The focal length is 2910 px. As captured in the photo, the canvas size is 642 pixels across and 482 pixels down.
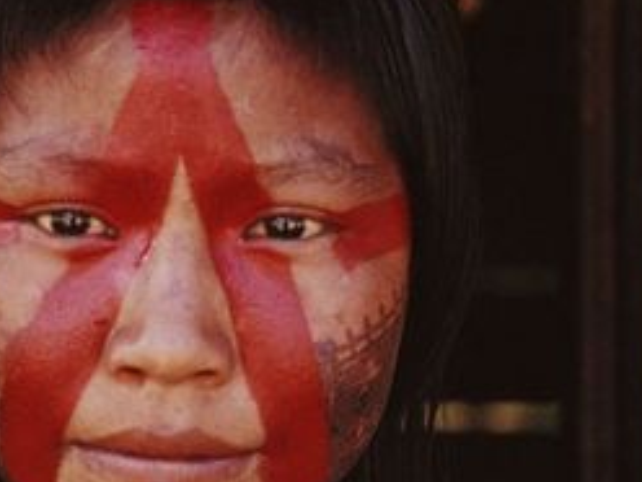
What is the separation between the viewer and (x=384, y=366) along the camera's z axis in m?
1.89

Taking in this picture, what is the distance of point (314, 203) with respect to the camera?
1840mm

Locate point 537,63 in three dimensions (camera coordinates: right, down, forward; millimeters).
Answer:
(327, -268, 4412)

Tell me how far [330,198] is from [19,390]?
0.76ft

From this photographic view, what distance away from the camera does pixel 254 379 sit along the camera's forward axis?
5.96ft

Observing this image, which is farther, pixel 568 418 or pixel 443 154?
pixel 568 418

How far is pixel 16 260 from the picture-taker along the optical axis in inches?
71.9

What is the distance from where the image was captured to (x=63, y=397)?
71.3 inches

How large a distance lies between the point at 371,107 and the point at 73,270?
8.8 inches

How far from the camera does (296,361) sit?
5.98 feet

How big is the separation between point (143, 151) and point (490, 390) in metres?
2.34

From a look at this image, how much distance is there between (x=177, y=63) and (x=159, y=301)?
15 cm

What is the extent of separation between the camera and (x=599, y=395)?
8.27ft

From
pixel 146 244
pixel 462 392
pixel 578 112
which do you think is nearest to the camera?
pixel 146 244

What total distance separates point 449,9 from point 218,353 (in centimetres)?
32

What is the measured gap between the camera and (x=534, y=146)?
4250 millimetres

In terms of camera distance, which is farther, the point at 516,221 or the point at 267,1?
the point at 516,221

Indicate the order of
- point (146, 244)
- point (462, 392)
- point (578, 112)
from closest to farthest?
point (146, 244) < point (578, 112) < point (462, 392)

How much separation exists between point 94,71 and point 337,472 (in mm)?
304

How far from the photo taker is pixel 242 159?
1.81m

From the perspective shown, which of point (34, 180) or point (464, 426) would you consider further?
point (464, 426)

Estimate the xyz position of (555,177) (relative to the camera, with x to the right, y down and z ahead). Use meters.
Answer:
(0.33, -0.09, 4.11)

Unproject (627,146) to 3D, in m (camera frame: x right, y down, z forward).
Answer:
(0.26, -0.08, 2.49)
